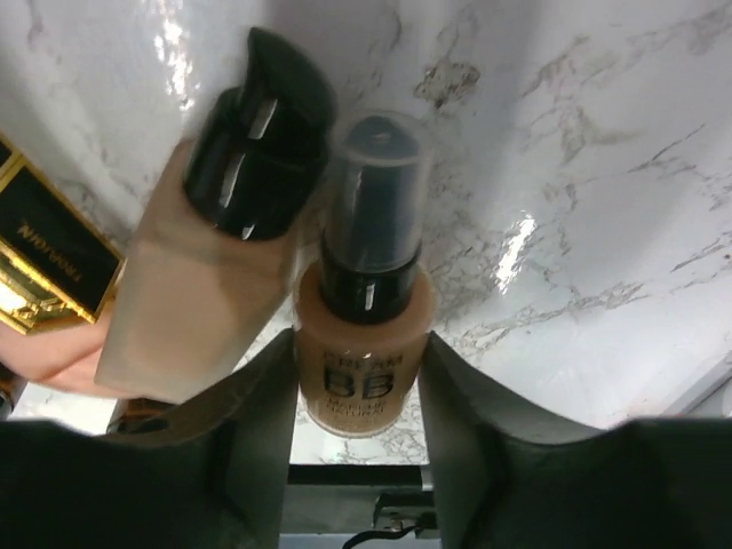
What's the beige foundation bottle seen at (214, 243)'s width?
1.1 inches.
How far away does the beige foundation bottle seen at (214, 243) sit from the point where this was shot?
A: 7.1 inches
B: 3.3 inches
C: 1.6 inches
B
